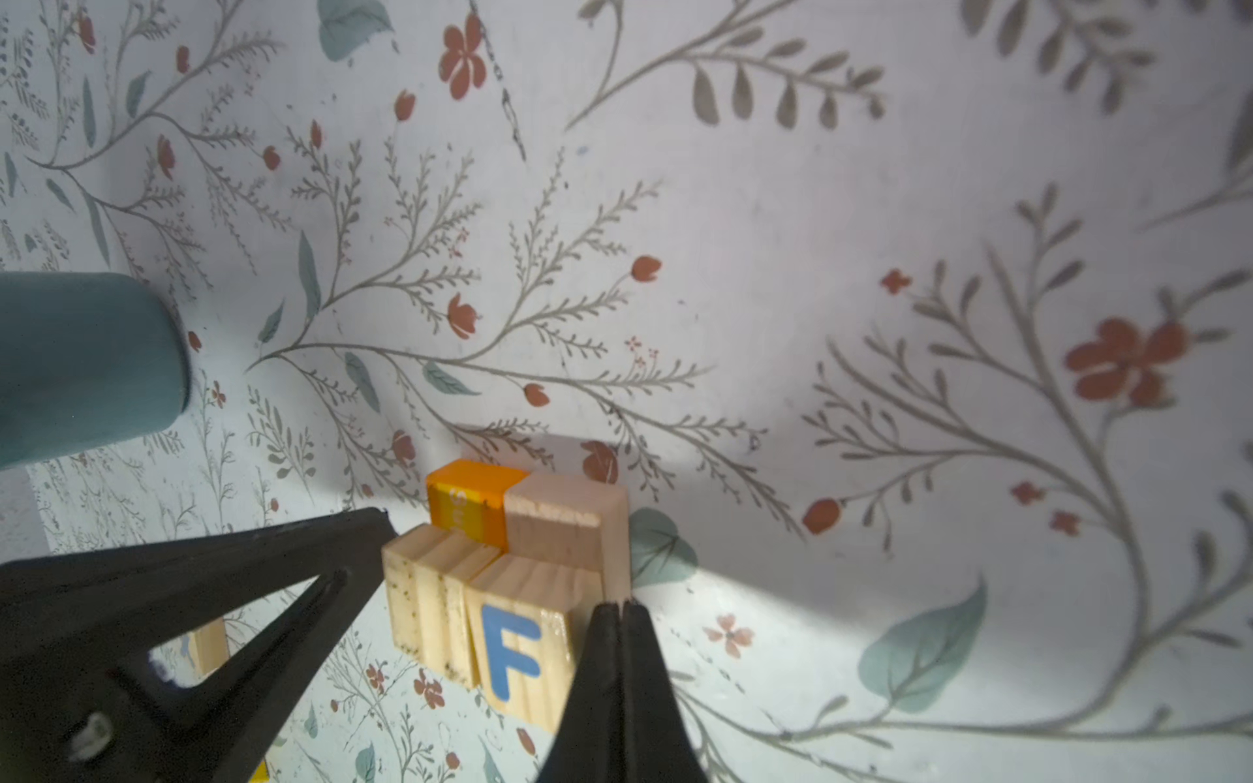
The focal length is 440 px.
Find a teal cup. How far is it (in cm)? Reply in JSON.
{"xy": [111, 324], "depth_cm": 19.0}
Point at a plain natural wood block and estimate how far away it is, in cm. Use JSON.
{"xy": [563, 512], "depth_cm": 10.3}
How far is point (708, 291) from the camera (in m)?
0.092
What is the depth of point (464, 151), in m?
0.114
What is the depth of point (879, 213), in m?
0.076
